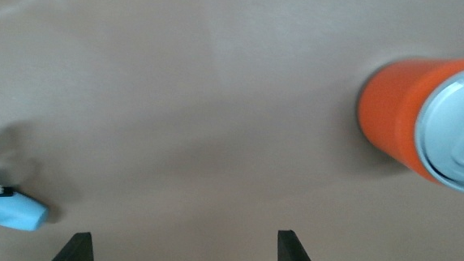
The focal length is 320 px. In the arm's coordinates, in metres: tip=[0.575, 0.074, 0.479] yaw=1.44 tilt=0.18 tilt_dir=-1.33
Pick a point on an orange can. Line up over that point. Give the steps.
Orange can: pixel (410, 105)
Spot straight below the gripper: (239, 107)
Offset right in the image ≈ 0.247 m
Offset up in the image ≈ 0.029 m
Image right, in the arm's axes = (cos(yaw), sin(yaw)) = (cos(1.44), sin(1.44)) = (0.130, 0.991)
Image up, in the arm's axes = (-sin(yaw), cos(yaw)) = (-0.991, 0.130)
Move = offset right × image right + offset up × image up = 0.247 × (0.130, 0.991) + 0.029 × (-0.991, 0.130) = (0.003, 0.249) m
New position = tip + move = (0.575, 0.074) + (0.003, 0.249) = (0.578, 0.323) m
Length of the move = √(0.003² + 0.249²) = 0.249 m
Lined up already (within 0.02 m)? 0.249 ≥ 0.02, so no
